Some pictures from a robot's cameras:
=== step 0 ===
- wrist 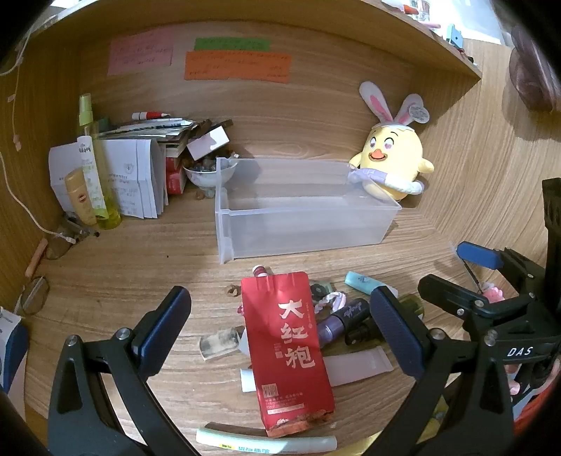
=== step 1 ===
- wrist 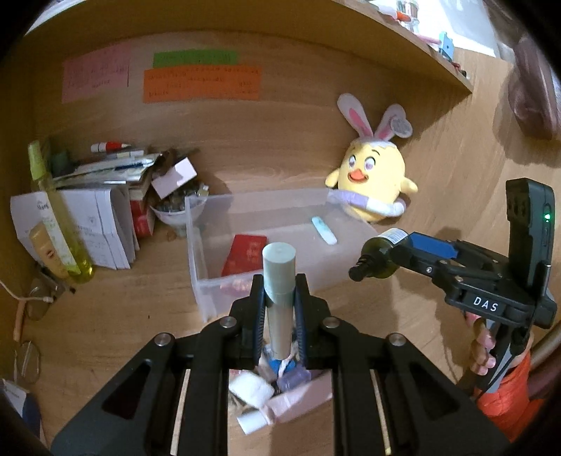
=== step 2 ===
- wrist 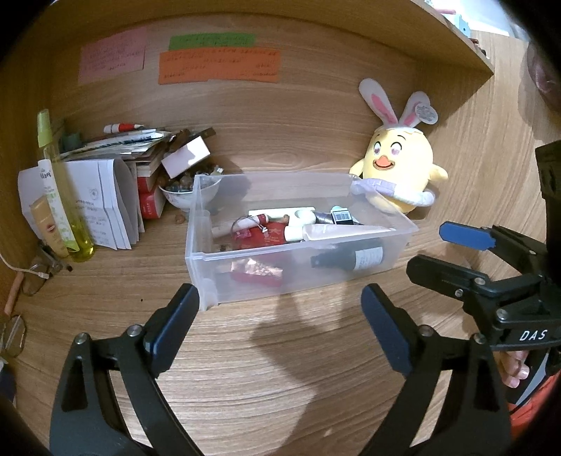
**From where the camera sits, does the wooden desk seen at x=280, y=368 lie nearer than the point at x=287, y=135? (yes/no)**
Yes.

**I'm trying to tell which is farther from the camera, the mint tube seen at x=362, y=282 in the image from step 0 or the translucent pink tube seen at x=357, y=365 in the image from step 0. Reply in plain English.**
Of the mint tube seen at x=362, y=282 in the image from step 0 and the translucent pink tube seen at x=357, y=365 in the image from step 0, the one farther from the camera is the mint tube.

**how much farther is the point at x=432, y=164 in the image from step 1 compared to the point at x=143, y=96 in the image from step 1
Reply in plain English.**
Relative to the point at x=143, y=96 in the image from step 1, the point at x=432, y=164 in the image from step 1 is further back by 9.0 cm.

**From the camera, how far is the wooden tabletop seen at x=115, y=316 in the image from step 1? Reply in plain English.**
The scene depth at the wooden tabletop seen at x=115, y=316 in the image from step 1 is 20.1 cm.

